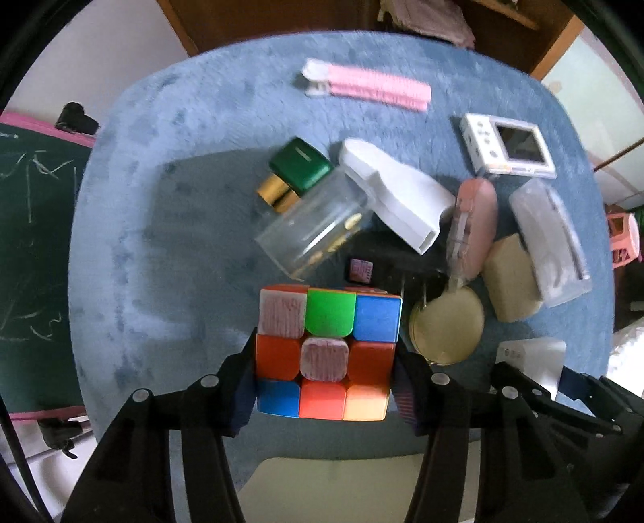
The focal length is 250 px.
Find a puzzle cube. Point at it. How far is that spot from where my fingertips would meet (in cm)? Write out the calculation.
Where the fingertips would meet: pixel (322, 333), depth ≈ 13.1 cm
Puzzle cube: pixel (328, 350), depth ≈ 8.6 cm
Ahead = object depth − fingertip depth = 8.6 − 13.1 = -4.5 cm
Right of the fingertips ≈ 0.2 cm
Down from the fingertips ≈ -0.6 cm
Distance = √(ahead² + right² + down²) = √((-4.5)² + 0.2² + (-0.6)²) = 4.5 cm
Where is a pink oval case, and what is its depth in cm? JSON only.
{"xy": [473, 225], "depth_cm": 12.6}
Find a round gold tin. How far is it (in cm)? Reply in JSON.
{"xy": [447, 326], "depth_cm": 13.5}
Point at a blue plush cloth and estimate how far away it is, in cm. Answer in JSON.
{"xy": [133, 250], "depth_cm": 16.5}
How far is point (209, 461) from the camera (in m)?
0.041
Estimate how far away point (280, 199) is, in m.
0.141
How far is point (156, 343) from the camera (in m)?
0.156
